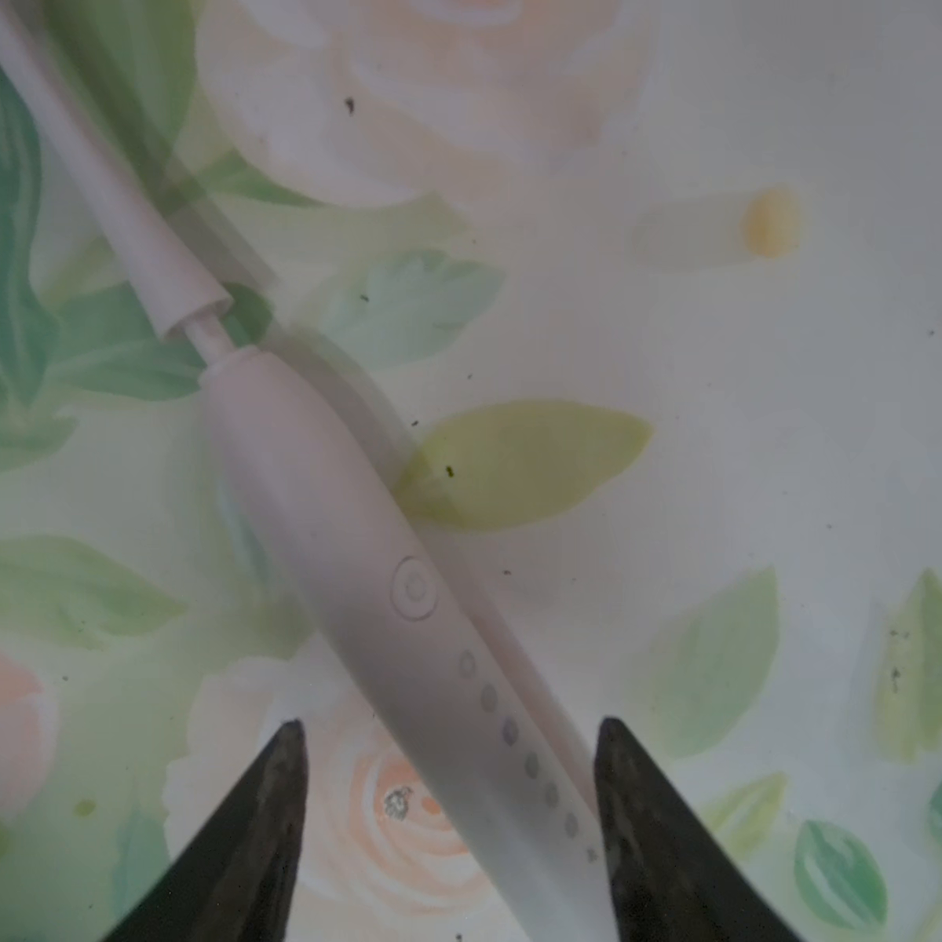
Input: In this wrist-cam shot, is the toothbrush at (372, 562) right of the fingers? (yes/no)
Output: No
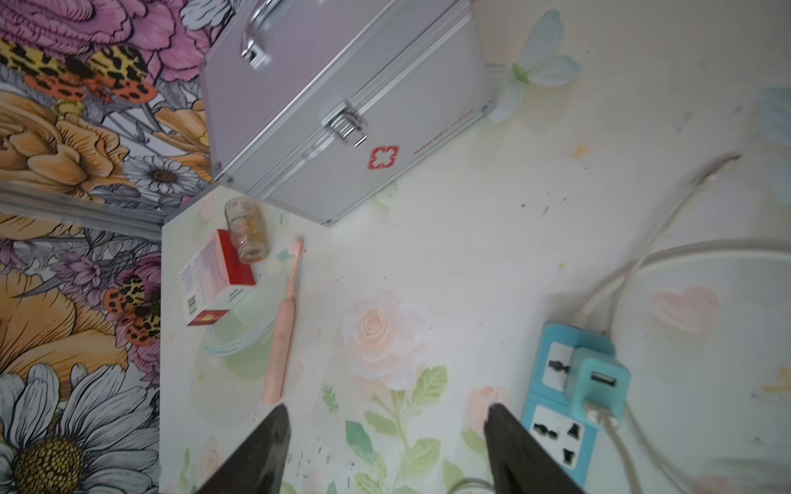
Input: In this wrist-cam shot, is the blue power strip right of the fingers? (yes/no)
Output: Yes
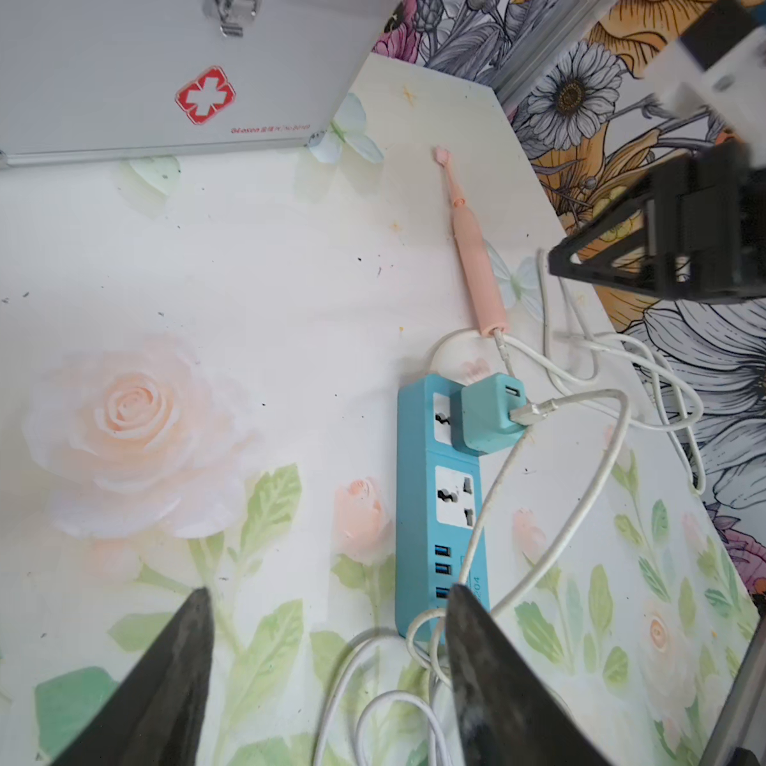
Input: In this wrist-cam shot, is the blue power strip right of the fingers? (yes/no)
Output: Yes
